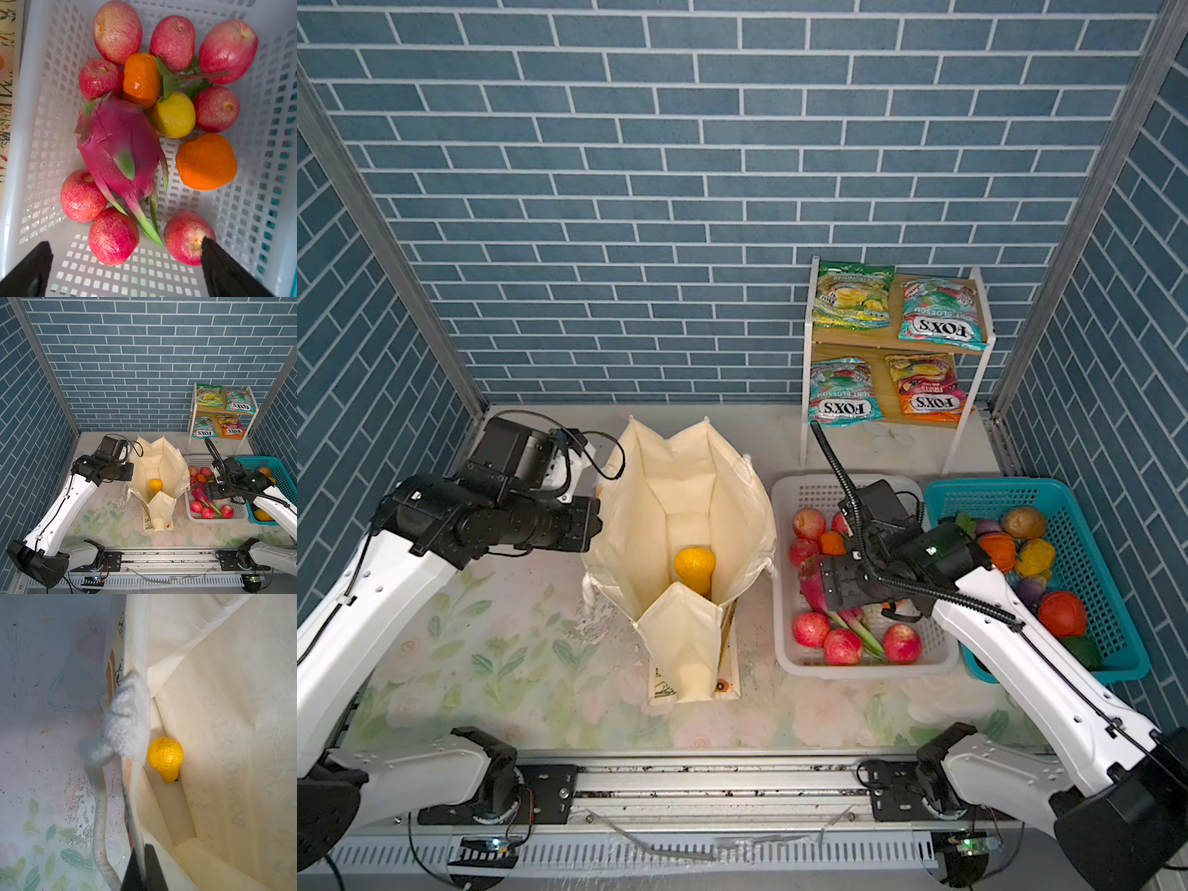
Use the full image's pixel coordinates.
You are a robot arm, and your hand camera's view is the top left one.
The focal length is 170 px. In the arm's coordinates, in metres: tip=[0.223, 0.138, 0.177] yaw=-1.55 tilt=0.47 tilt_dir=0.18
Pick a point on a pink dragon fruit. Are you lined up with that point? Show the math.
Pink dragon fruit: pixel (118, 143)
Spot straight below the gripper: (128, 196)
Offset right in the image ~ -0.008 m
Offset up in the image ~ 0.056 m
Image right, in the arm's axes = (cos(yaw), sin(yaw)) = (cos(-1.55), sin(-1.55)) = (0.021, -1.000)
Image up, in the arm's axes = (-sin(yaw), cos(yaw)) = (1.000, 0.021)
Move = offset right * image right + offset up * image up = -0.008 * (0.021, -1.000) + 0.056 * (1.000, 0.021) = (0.056, 0.009) m
Target = tip + move = (0.223, 0.138) + (0.056, 0.009) = (0.279, 0.147) m
Distance to move = sqrt(0.056**2 + 0.009**2) = 0.057 m
Lined up (within 0.02 m)? 0.057 >= 0.02, so no
